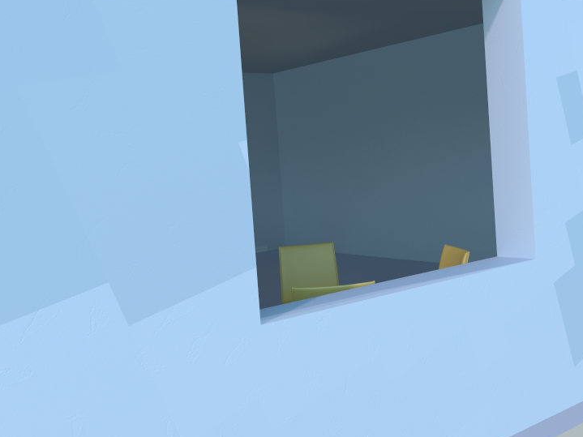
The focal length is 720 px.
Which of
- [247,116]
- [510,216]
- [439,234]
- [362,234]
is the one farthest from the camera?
[247,116]

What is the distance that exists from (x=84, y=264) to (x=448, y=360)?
4.98ft

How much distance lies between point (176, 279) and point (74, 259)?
0.31m

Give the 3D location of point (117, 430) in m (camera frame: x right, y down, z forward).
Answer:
(-0.47, 0.57, 1.95)

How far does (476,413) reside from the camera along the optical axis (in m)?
2.89

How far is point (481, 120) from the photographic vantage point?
730 centimetres

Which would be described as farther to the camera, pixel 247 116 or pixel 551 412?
pixel 247 116

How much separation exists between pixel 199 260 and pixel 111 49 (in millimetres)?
641

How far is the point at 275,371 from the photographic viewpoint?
2.27 metres

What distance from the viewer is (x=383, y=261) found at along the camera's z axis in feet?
27.3

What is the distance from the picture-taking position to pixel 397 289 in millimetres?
2668

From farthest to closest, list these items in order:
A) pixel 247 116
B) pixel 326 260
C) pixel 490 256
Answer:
pixel 247 116 > pixel 490 256 > pixel 326 260

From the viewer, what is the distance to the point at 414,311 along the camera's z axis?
266 cm

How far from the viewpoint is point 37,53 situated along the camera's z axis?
1798mm

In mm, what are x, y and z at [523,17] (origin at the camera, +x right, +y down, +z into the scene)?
(998, -866, 3061)

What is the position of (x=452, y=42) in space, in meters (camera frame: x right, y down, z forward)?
(1.72, -1.88, 7.62)

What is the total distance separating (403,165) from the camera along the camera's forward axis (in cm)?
821

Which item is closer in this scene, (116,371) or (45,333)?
(45,333)

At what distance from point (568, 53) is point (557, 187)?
0.63m

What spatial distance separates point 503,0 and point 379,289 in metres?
1.42

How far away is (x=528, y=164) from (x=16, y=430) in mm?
2286

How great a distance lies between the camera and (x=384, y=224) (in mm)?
8576

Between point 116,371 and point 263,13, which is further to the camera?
point 263,13
